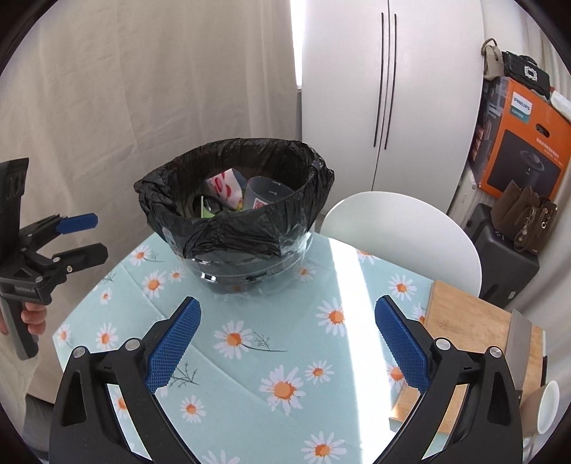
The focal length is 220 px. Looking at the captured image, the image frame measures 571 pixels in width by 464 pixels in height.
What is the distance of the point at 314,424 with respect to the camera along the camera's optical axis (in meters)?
0.201

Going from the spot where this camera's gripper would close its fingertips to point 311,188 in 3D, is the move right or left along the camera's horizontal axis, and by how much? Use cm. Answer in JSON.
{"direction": "right", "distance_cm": 2.9}

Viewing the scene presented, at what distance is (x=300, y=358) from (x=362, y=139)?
1174mm

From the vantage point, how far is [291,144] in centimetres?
33.5

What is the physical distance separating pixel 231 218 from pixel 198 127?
66.9cm

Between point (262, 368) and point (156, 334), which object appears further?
point (262, 368)

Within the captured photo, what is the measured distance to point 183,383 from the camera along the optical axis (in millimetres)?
240

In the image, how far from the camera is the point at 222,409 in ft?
0.710

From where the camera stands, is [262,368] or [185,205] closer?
[262,368]

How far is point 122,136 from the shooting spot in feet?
1.509

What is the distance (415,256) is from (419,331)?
0.409 metres

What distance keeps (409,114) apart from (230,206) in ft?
3.416

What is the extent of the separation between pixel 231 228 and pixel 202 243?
0.112ft

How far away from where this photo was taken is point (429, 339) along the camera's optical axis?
0.068 meters

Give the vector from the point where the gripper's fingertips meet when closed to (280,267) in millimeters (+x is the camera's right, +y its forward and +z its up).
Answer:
(-7, 154, -2)

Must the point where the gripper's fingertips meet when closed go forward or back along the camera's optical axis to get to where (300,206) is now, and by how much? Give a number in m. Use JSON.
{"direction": "forward", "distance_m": 0.112}

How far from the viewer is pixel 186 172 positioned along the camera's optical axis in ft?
1.133

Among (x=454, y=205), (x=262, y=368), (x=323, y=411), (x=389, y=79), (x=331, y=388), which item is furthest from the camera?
(x=454, y=205)

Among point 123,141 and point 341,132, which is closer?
point 123,141

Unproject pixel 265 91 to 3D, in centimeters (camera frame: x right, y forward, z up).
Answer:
(-9.1, 87.3, 69.1)

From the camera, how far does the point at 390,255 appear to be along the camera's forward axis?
44.7 cm

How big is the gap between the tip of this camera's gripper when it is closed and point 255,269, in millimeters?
141

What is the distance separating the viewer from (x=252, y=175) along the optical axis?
1.338 ft

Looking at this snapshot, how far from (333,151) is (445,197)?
73.1 cm

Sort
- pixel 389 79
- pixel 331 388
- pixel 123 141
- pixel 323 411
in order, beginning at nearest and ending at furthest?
pixel 323 411
pixel 331 388
pixel 123 141
pixel 389 79

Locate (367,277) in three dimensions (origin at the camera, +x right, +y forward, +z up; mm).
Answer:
(145, 363, -70)

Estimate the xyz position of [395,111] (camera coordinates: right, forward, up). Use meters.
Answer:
(0.566, 0.889, 0.647)
